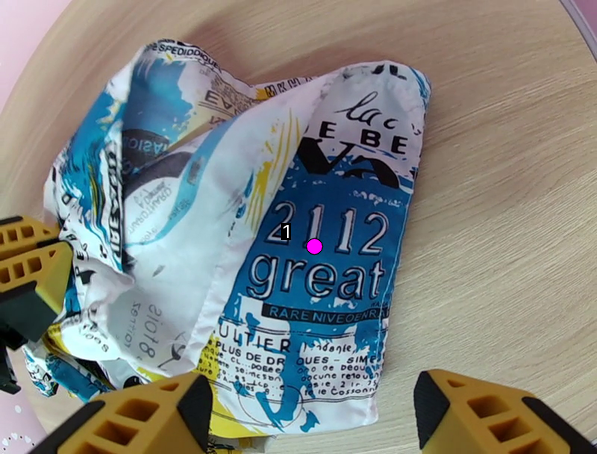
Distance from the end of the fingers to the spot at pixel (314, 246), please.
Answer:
63 mm
